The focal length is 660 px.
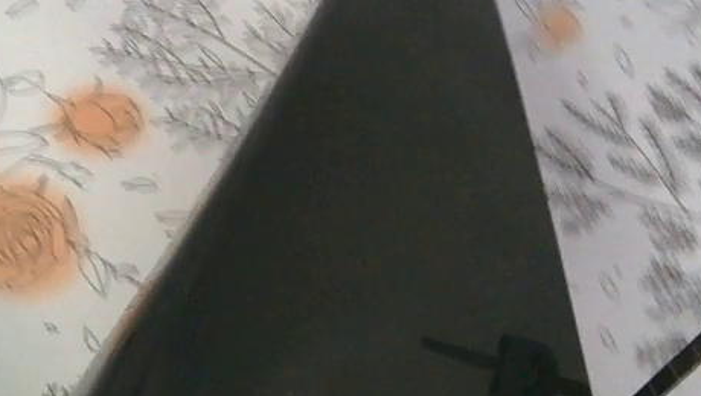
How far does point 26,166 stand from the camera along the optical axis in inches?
6.71

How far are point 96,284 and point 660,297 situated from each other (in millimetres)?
161

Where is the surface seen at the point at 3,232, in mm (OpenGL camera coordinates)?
(-91, -9, -164)

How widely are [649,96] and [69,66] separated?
180 mm

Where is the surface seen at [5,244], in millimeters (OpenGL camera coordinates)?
(-90, -12, -164)

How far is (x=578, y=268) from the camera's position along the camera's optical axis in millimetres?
196

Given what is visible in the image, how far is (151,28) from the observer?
0.622 feet

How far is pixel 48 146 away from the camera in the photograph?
0.568ft

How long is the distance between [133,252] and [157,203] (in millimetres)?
15

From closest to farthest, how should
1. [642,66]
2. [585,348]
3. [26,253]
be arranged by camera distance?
[26,253] < [585,348] < [642,66]

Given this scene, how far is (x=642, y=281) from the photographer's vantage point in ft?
0.65

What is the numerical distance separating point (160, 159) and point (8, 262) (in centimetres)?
4.8

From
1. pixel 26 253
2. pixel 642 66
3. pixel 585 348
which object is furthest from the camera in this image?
pixel 642 66

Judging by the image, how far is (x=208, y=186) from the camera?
0.588 ft

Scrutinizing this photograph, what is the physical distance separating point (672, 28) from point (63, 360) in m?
0.22

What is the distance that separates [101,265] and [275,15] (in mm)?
90

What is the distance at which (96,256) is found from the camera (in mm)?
168

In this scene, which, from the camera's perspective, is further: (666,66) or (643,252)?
(666,66)

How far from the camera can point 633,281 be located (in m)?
0.20

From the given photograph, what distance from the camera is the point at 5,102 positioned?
17.4 centimetres

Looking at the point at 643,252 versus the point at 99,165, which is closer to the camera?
the point at 99,165

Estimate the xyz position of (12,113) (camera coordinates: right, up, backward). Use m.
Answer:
(-0.093, 0.023, -0.174)
